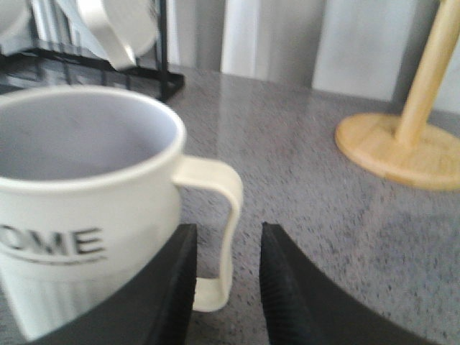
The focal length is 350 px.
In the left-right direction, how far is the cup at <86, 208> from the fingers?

Roughly 4.6 cm to the left.

